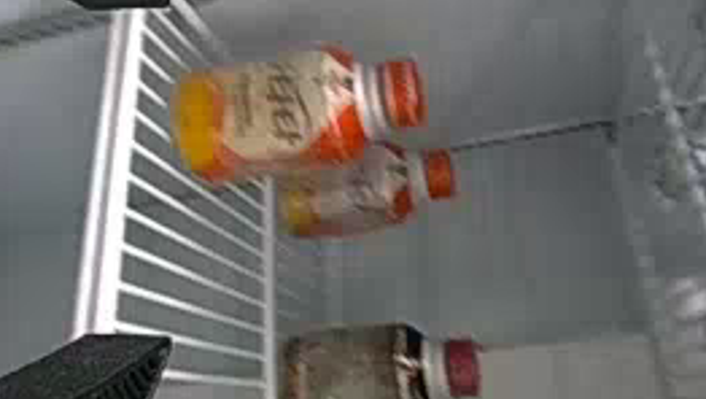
Tell which is farther away: point (661, 17) or point (373, 98).
=> Point (661, 17)
Give the depth of point (591, 314) relative to the camera. (Unit: cm) No need to be exact.
=> Approximately 51 cm
Of point (486, 354) and point (427, 28), which sits deeper in the scene?
=> Point (486, 354)
Which object has the greater depth, point (125, 122) or point (650, 192)?
=> Point (650, 192)
